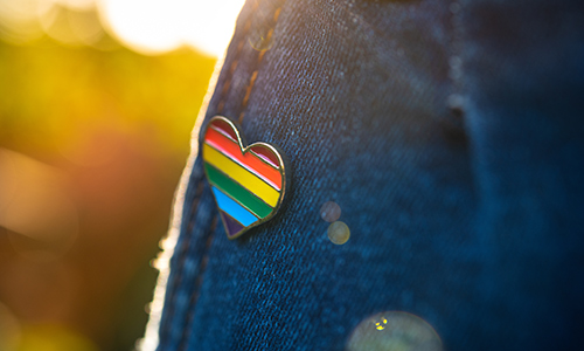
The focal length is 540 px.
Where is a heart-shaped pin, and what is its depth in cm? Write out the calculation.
Pixel: (242, 177)
Endpoints: (219, 116), (259, 224)
Apparent size = sqrt((259 - 219)**2 + (224 - 116)**2) = 115 px
Physical size ~ 2.3 cm
Distance = focal length * physical size / apparent size = 540 * 2.3 / 115 = 10.8 cm
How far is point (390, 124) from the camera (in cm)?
8.9
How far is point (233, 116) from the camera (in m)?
0.112
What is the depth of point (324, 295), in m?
0.095
